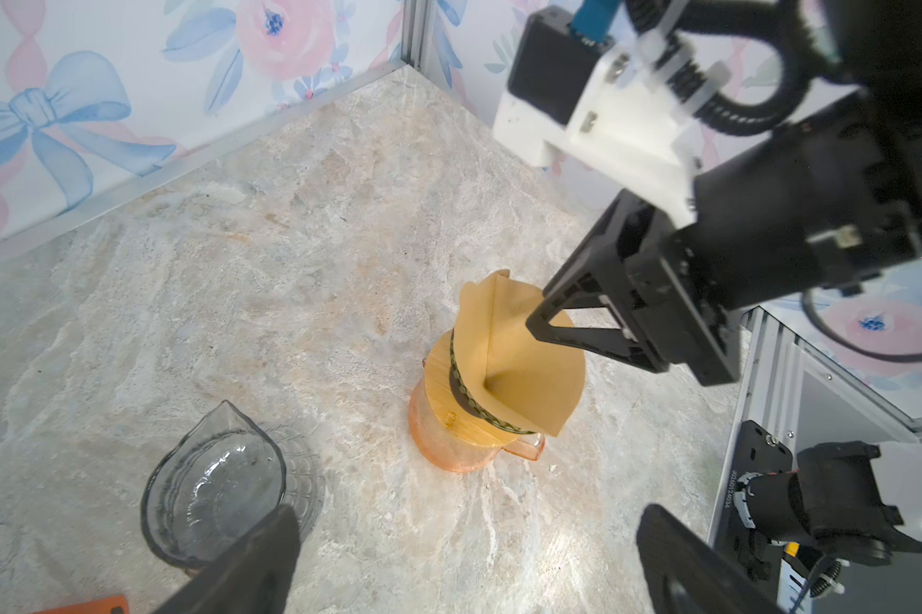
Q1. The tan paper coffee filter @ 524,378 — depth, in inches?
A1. I'd estimate 10.8 inches.

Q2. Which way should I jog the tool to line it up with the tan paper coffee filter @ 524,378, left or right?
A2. Should be right.

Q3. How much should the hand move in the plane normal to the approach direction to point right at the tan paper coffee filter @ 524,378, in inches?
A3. You'd move 1.7 inches right and 2.9 inches down.

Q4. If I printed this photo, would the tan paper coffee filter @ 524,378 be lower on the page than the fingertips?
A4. No.

